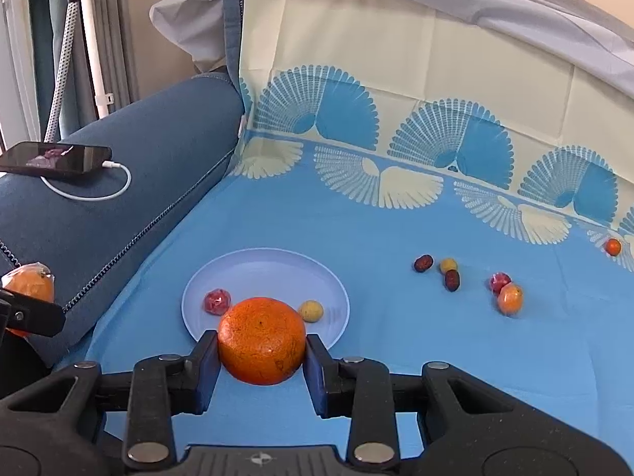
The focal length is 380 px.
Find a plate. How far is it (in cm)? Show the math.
Pixel: (281, 274)
Endpoints: (184, 291), (348, 301)
Size in the image = √((348 − 184)² + (301 − 291)²) = 164 px
Actual size ≈ 20.3 cm
Depth = focal length × actual size / size in the image = 380 × 20.3 / 164 = 47.0 cm
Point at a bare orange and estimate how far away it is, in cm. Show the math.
Pixel: (261, 334)
Endpoints: (261, 297), (261, 385)
Size in the image = 385 − 297 = 88 px
Actual size ≈ 3.3 cm
Depth = focal length × actual size / size in the image = 380 × 3.3 / 88 = 14.2 cm
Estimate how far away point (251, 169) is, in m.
0.773
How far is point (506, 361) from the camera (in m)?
0.395
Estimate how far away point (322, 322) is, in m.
0.450
